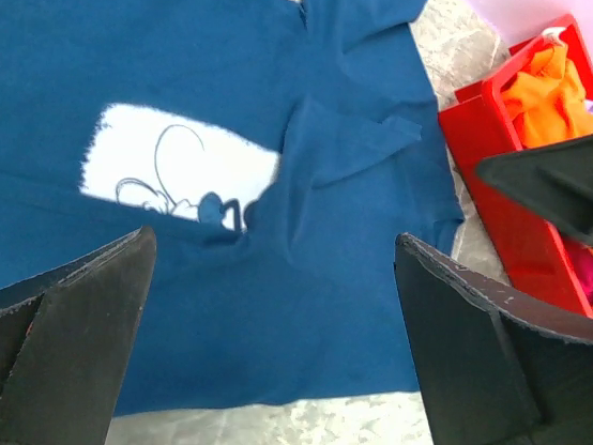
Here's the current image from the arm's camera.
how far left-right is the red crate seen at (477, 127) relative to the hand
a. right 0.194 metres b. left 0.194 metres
a
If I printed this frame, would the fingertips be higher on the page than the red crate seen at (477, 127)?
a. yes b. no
b
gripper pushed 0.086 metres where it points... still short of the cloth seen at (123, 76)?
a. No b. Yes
b
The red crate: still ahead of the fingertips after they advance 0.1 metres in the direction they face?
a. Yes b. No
a
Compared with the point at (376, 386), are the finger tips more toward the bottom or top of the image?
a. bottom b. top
b
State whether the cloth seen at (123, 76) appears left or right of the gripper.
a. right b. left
b
